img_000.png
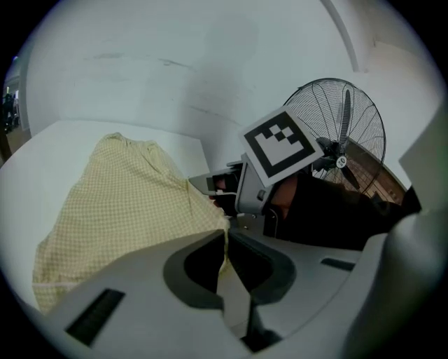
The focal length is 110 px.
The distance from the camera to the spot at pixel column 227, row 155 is 638 mm.
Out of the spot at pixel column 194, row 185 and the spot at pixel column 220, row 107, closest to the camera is the spot at pixel column 194, row 185.
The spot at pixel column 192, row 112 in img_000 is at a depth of 414 mm.
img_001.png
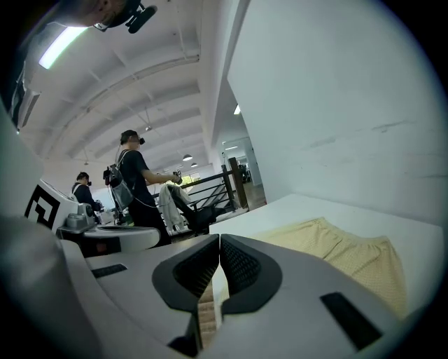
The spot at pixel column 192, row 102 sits 2904 mm from the camera.
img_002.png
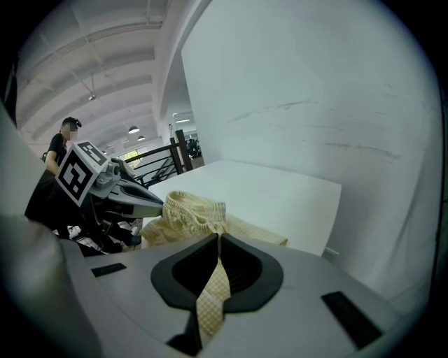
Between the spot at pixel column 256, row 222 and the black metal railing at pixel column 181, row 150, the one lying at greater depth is the black metal railing at pixel column 181, row 150.
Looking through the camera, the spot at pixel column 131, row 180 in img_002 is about 1237 mm away.
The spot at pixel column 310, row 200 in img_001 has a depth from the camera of 493 mm.
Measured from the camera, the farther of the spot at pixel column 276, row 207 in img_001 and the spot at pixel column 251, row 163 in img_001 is the spot at pixel column 251, row 163 in img_001.
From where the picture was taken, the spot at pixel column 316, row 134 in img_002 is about 295 mm away.
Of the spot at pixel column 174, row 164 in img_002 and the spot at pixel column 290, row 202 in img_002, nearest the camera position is the spot at pixel column 290, row 202 in img_002.
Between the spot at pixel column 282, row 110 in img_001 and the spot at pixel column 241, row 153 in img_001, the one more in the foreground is the spot at pixel column 282, row 110 in img_001.
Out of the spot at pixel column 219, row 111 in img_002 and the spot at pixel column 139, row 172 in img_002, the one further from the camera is the spot at pixel column 139, row 172 in img_002.
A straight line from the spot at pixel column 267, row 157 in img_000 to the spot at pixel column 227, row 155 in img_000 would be 553 mm long.
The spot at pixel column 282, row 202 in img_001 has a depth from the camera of 607 mm.
